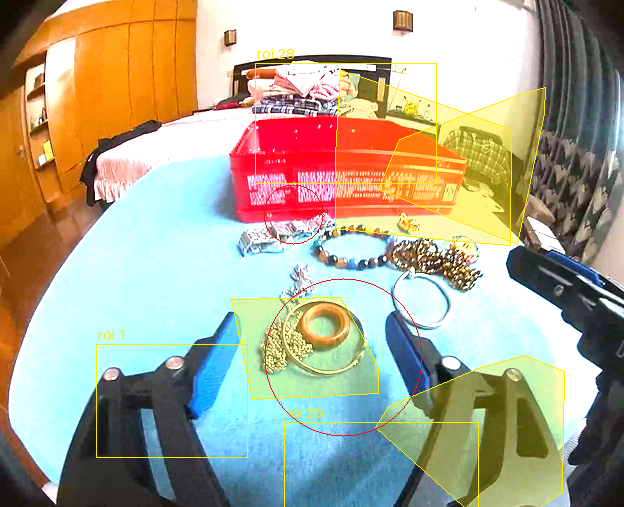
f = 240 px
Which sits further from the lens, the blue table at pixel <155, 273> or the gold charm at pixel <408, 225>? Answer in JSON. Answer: {"answer": "gold charm"}
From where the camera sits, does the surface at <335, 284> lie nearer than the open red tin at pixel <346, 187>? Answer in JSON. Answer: {"answer": true}
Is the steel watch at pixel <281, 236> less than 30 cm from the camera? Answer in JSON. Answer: {"answer": true}
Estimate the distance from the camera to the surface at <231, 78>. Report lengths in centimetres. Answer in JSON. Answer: {"answer_cm": 239.8}
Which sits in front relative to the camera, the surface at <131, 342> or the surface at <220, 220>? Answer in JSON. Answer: {"answer": "surface at <131, 342>"}
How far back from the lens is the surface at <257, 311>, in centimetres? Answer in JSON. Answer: {"answer_cm": 14.5}
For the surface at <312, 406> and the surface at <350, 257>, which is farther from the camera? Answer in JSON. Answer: {"answer": "surface at <350, 257>"}
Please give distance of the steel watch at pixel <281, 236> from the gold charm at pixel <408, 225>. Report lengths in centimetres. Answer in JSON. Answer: {"answer_cm": 11.6}
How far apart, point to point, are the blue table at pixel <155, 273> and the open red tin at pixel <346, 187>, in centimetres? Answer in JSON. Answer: {"answer_cm": 18.2}
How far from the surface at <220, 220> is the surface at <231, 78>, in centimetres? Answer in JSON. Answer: {"answer_cm": 332.3}
